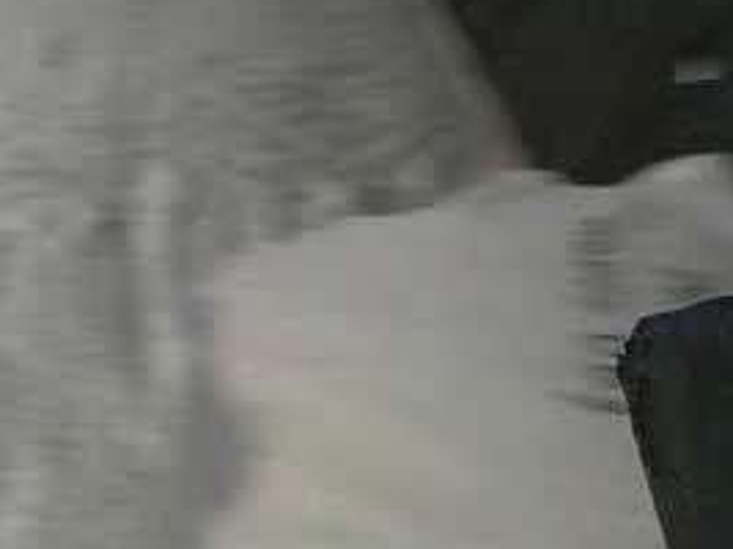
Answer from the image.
Quick one: depth of the surface at column 487, row 45? Use a full sentence.
Answer: Relative to the camera, the surface at column 487, row 45 sits at a depth of 111.8 centimeters.
What's the 3D distance the surface at column 448, row 53 to the surface at column 473, row 53? Use a full sentence.
Answer: Measured in 3D, the distance from the surface at column 448, row 53 to the surface at column 473, row 53 is 3.3 centimeters.
Which is at less depth: the surface at column 448, row 53 or the surface at column 102, row 245? Use a full sentence.
Answer: Comparing the surface at column 448, row 53 with the surface at column 102, row 245, the nearer to the camera is the surface at column 102, row 245.
The surface at column 111, row 465 or the surface at column 448, row 295, which one's closer? Use a full sentence.
Answer: Comparing the surface at column 448, row 295 with the surface at column 111, row 465, the nearer to the camera is the surface at column 448, row 295.
Give the 3D distance separating the surface at column 102, row 245 and the surface at column 344, row 108. Use a full sentence.
Answer: The distance from the surface at column 102, row 245 to the surface at column 344, row 108 is 31.8 centimeters.
I want to know how far the surface at column 344, row 108 is from the camera. Use a full sentence.
Answer: The surface at column 344, row 108 is at a depth of 104.4 centimeters.
